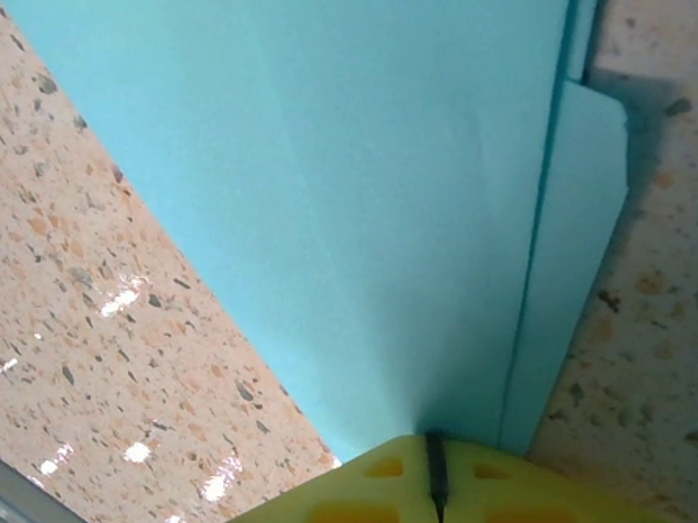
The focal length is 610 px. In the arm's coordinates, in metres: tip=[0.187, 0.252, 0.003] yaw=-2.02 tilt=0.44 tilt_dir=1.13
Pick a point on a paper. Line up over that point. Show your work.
Paper: at (314, 53)
Spot straight below the gripper: (446, 468)
Error right in the image ≈ -0.015 m
Error up in the image ≈ 0.061 m
Image right, in the arm's axes = (cos(yaw), sin(yaw)) = (cos(-2.02), sin(-2.02)) = (-0.434, -0.901)
Image up, in the arm's axes = (-sin(yaw), cos(yaw)) = (0.901, -0.434)
Move = error right * image right + error up * image up = -0.015 * (-0.434, -0.901) + 0.061 * (0.901, -0.434) = (0.061, -0.013) m
Goal = tip + move = (0.187, 0.252) + (0.061, -0.013) = (0.248, 0.239) m
Distance to move = sqrt(0.061^2 + (-0.013)^2) = 0.062 m
Lined up already (within 0.02 m)? 0.062 >= 0.02, so no
